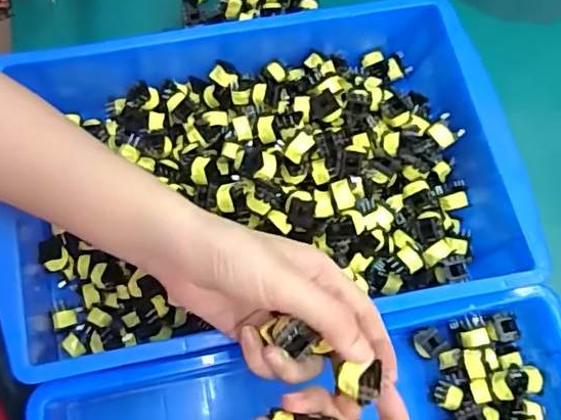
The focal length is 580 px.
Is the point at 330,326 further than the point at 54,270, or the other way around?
the point at 54,270

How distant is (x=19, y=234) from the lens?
429 millimetres

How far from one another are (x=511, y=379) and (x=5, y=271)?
352mm

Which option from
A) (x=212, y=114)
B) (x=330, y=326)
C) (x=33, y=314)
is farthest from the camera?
(x=212, y=114)

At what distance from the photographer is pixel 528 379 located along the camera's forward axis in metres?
0.439

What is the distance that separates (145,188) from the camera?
12.39 inches

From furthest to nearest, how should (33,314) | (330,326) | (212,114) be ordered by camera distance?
(212,114) > (33,314) > (330,326)

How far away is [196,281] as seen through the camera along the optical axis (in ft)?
1.021

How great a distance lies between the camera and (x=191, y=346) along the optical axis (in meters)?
0.360

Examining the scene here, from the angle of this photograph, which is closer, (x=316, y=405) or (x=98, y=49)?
(x=316, y=405)

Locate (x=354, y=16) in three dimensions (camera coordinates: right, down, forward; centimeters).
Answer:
(5.6, -15.0, 45.9)

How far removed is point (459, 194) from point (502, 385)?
141mm

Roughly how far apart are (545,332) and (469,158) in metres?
0.140

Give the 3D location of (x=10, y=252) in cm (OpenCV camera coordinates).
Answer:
(-17.4, 2.8, 35.7)

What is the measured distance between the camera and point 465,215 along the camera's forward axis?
0.482 metres

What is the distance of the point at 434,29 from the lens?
48.2 centimetres

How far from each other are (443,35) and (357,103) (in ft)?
0.369

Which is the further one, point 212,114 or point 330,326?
point 212,114

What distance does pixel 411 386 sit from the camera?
0.460 metres

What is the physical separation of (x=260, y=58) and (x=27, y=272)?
9.66 inches

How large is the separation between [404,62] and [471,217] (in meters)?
0.145

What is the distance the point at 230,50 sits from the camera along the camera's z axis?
45.1 centimetres

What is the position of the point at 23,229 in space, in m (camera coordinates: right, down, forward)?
(-0.200, 0.015, 0.431)
